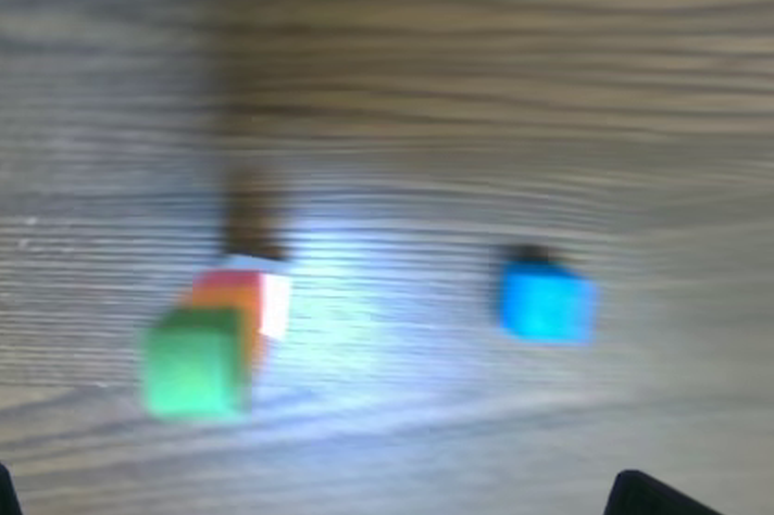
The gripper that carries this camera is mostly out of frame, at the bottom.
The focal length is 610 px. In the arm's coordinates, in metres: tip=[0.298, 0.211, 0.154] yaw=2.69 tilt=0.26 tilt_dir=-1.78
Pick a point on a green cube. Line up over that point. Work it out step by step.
Green cube: at (193, 365)
Spot straight below the gripper: (338, 288)
Offset right in the picture ≈ -0.038 m
Offset up in the picture ≈ -0.004 m
Picture right, in the arm's axes = (cos(yaw), sin(yaw)) = (cos(2.69), sin(2.69)) = (-0.900, 0.436)
Picture up, in the arm's axes = (-sin(yaw), cos(yaw)) = (-0.436, -0.900)
Move = offset right × picture right + offset up × picture up = -0.038 × (-0.900, 0.436) + (-0.004) × (-0.436, -0.900) = (0.036, -0.013) m
Goal = tip + move = (0.298, 0.211) + (0.036, -0.013) = (0.334, 0.198) m
Length of the move = √(0.036² + (-0.013)²) = 0.038 m
Lined up before moving (within 0.02 m)? 0.038 ≥ 0.02, so no
